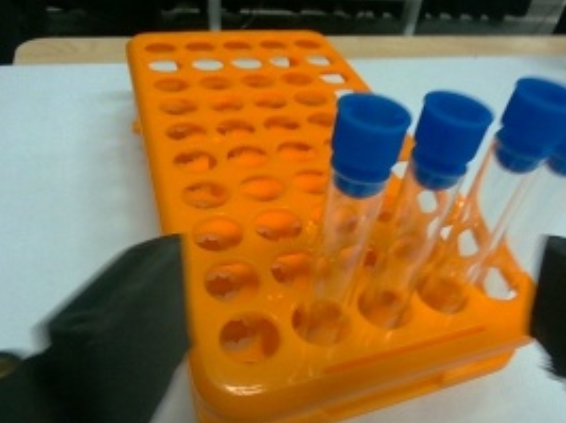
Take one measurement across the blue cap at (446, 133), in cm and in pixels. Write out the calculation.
Actual size ~ 2.2 cm
Edge pixels: (423, 183), (464, 96)
Apparent size = sqrt((464 - 423)**2 + (183 - 96)**2) = 96 px
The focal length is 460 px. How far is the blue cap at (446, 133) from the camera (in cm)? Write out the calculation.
Depth = focal length * actual size / apparent size = 460 * 2.2 / 96 = 10.5 cm
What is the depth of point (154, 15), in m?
1.483
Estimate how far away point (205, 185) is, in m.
0.187
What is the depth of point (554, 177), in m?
0.134
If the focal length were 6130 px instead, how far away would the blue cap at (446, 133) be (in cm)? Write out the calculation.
Depth = focal length * actual size / apparent size = 6130 * 2.2 / 96 = 140.5 cm
